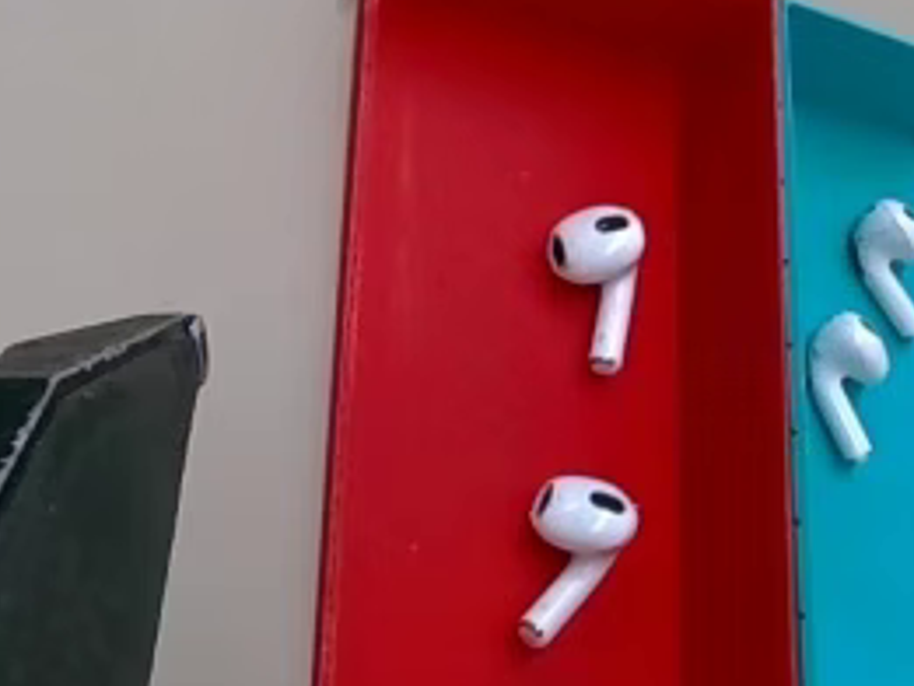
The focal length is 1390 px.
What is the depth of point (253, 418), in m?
0.23
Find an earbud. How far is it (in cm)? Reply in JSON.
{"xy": [579, 516], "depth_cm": 23.7}
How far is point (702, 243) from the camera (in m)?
0.27
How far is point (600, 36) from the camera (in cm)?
28.2
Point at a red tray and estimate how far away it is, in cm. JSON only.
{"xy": [555, 68], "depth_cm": 27.8}
